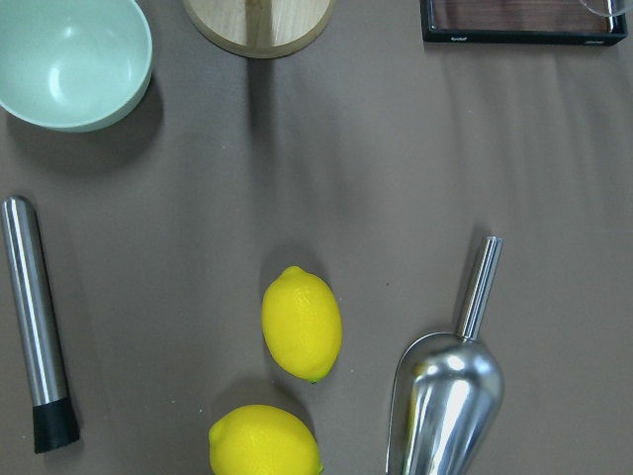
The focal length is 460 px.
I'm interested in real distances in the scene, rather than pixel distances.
how far away is the spot at pixel 498,435 from the spot at pixel 53,107
Use a full sentence.
=> Taking depth into account, the spot at pixel 53,107 and the spot at pixel 498,435 are 19.3 in apart.
Are the camera and the spot at pixel 260,153 more than 7 in apart? (yes/no)
=> Yes.
From where this photo was taken, how far away is the spot at pixel 264,241? Use a full sentence.
=> The distance from the camera to the spot at pixel 264,241 is 16.3 in.
Camera-wise, the spot at pixel 53,107 or the spot at pixel 514,30, which is closer? Use a full sentence.
=> Comparing the spot at pixel 53,107 and the spot at pixel 514,30, the smaller distance from the camera belongs to the spot at pixel 53,107.
Are the camera and the spot at pixel 498,435 less than 7 in apart? (yes/no)
=> No.
From the camera, how far is the spot at pixel 122,62? Use a full sentence.
=> Relative to the camera, the spot at pixel 122,62 sits at a depth of 16.2 in.
The spot at pixel 129,427 is less than 20 in from camera, true? (yes/no)
=> Yes.
What is the Euclidean distance between the spot at pixel 264,241 and the spot at pixel 129,427? Use a full sentence.
=> In the real scene, the spot at pixel 264,241 and the spot at pixel 129,427 are separated by 7.6 in, point to point.
